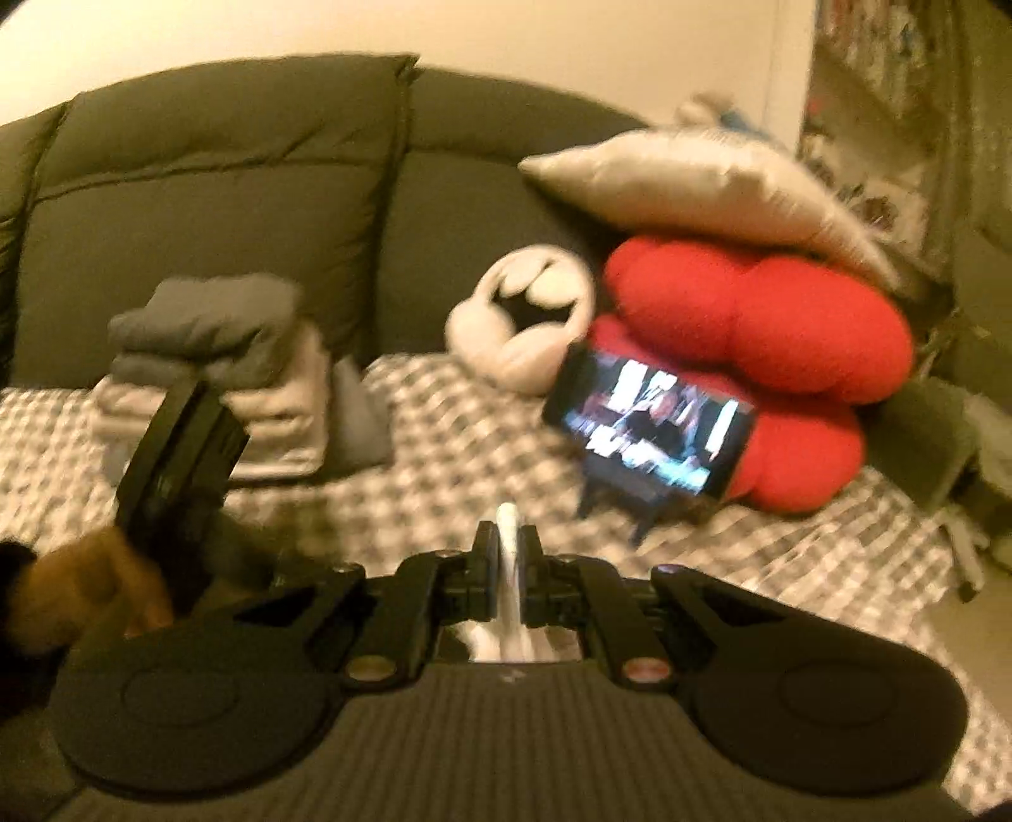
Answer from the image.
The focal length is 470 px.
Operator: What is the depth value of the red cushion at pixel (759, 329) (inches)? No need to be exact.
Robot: 14 inches
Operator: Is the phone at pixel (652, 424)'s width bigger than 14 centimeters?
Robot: no
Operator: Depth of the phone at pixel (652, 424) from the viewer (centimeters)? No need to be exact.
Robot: 34 centimeters
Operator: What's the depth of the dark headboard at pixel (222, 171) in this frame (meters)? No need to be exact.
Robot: 0.44 meters
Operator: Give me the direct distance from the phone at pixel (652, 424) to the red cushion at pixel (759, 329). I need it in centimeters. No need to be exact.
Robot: 13 centimeters
